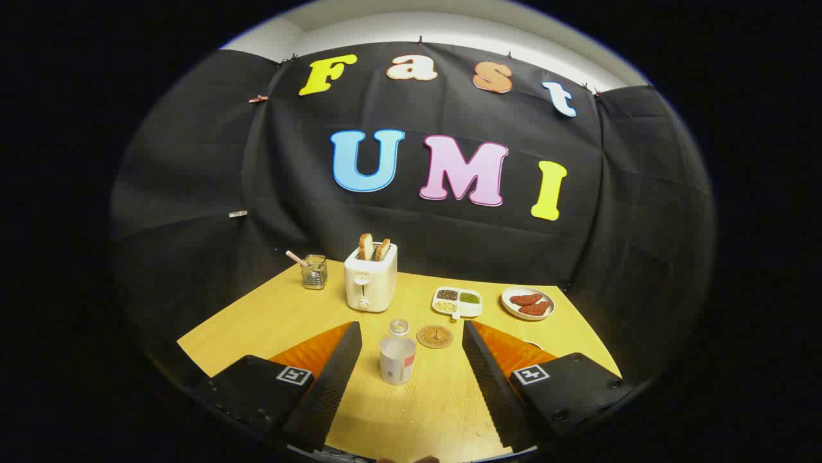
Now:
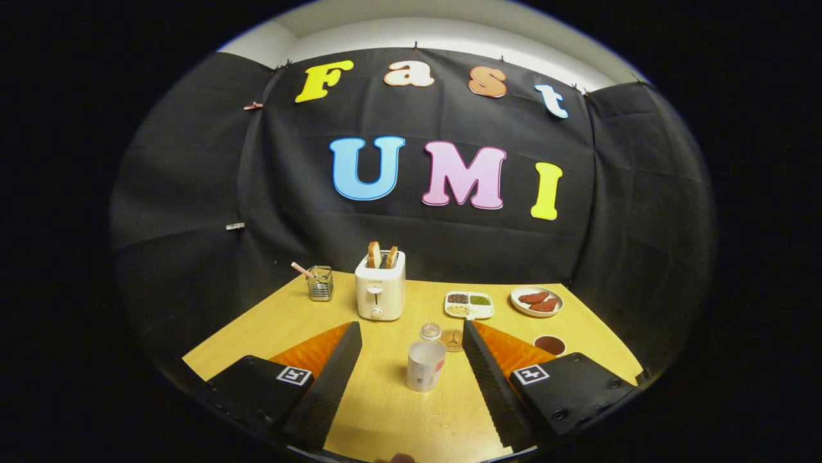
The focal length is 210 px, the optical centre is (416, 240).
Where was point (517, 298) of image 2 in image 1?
[508, 299]
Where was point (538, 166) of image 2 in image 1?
[541, 164]
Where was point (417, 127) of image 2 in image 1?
[417, 121]
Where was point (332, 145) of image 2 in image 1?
[334, 137]
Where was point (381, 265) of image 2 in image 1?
[372, 257]
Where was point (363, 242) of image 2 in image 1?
[358, 233]
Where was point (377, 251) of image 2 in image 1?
[369, 242]
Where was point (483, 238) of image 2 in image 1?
[480, 234]
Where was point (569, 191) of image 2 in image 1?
[573, 192]
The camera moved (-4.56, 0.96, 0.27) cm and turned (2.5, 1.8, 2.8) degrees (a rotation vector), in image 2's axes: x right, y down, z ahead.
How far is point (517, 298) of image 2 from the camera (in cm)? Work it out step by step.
Same point in image 1: (508, 299)
Lens distortion: too large to triangulate
Depth ≈ 66.3 cm
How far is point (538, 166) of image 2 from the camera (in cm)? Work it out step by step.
Same point in image 1: (541, 164)
Lens distortion: too large to triangulate
Depth ≈ 82.2 cm
